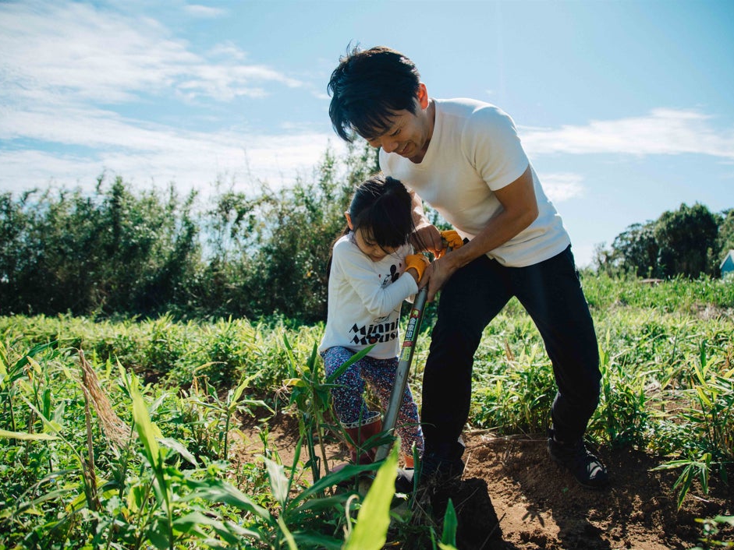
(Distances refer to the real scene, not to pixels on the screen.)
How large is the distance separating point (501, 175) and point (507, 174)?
21 millimetres

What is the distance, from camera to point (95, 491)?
134 centimetres

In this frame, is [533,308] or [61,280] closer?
[533,308]

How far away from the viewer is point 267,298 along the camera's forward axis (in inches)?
361

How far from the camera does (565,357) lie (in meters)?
2.05

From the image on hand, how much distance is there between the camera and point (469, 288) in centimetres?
209

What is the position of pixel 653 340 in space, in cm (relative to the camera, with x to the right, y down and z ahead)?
(207, 48, 367)

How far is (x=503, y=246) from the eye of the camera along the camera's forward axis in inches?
84.9

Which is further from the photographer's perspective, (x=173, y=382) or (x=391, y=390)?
(x=173, y=382)

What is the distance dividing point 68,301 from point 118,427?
34.0 ft

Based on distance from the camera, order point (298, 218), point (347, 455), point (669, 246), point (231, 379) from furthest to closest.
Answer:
point (669, 246)
point (298, 218)
point (231, 379)
point (347, 455)

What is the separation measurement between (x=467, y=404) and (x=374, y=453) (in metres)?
0.45

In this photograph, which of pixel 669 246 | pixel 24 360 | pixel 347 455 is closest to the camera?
pixel 24 360

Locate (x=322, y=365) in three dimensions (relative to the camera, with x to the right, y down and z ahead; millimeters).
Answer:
(-282, 579, 3281)

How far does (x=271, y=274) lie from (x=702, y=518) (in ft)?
26.0

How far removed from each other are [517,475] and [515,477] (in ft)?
0.06

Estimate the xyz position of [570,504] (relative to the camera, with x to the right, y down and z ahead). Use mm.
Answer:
(816, 919, 2035)

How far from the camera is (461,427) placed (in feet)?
6.80

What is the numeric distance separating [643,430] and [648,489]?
32cm

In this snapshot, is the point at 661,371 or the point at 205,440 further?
the point at 661,371

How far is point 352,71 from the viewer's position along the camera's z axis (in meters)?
1.96

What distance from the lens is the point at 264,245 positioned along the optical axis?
9366 millimetres

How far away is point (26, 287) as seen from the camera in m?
10.5
